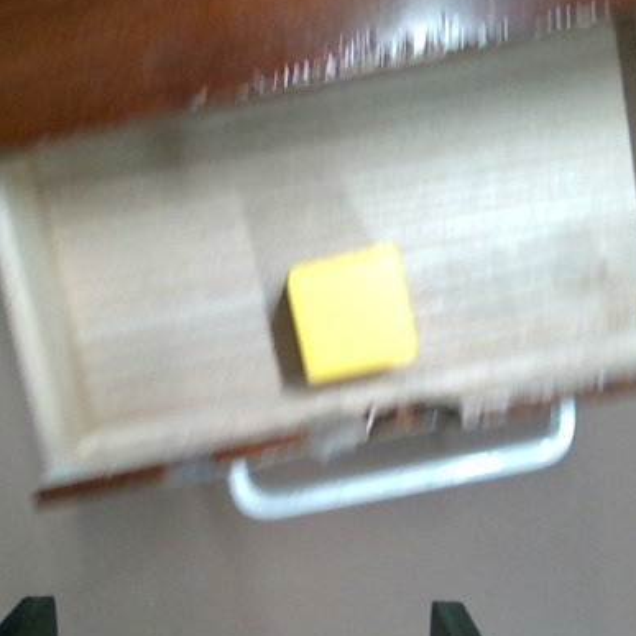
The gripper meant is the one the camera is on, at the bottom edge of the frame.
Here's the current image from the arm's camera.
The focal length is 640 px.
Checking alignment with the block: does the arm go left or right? Right
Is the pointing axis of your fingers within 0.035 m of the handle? No
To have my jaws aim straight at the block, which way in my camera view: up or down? Up
